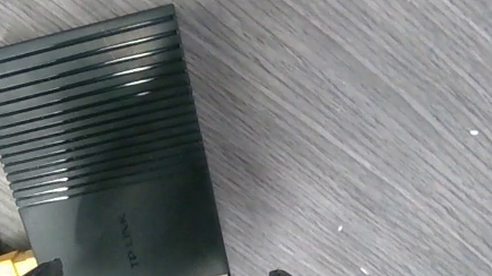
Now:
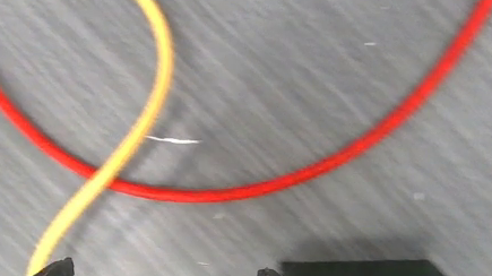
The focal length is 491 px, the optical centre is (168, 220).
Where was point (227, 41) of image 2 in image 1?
out of view
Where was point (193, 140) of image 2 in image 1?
out of view
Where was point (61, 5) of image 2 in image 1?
out of view
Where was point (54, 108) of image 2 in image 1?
out of view
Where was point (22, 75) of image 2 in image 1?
out of view
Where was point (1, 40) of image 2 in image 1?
out of view
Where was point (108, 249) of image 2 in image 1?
out of view
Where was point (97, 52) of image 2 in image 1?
out of view
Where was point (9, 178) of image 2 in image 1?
out of view
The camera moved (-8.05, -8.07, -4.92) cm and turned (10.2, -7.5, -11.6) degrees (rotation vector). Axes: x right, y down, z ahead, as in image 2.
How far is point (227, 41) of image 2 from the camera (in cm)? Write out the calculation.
Match in image 1: out of view, so can't triangulate
Depth ≈ 22.0 cm
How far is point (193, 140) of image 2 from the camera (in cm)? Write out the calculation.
Match in image 1: out of view, so can't triangulate
Depth ≈ 23.1 cm
